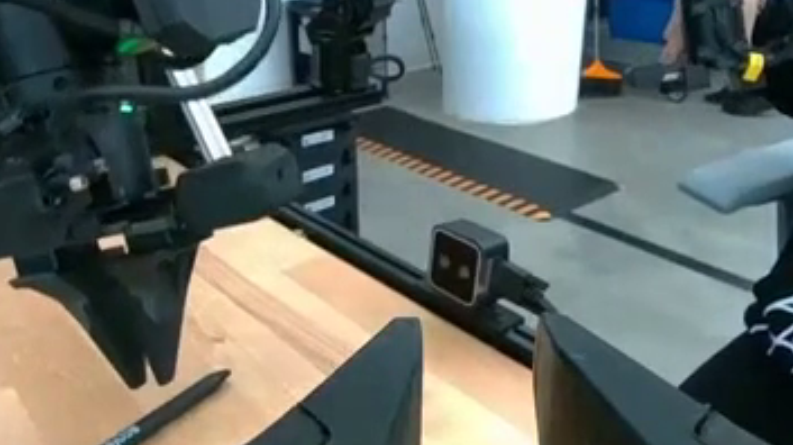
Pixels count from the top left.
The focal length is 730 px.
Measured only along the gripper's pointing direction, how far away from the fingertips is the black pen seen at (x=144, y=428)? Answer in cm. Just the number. 21.6
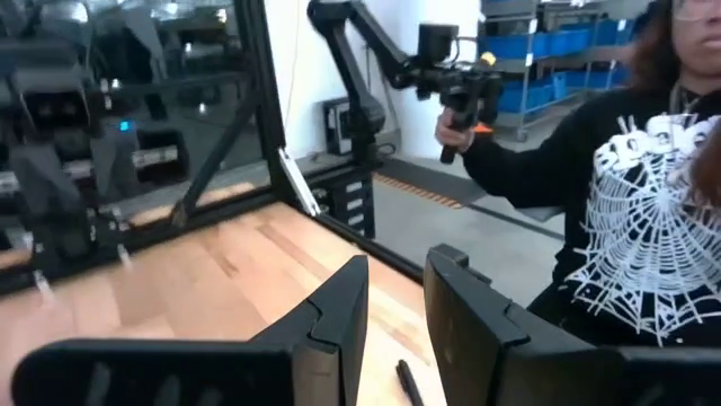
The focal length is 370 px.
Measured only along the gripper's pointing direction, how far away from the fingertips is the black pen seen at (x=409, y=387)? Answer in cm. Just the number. 17.3
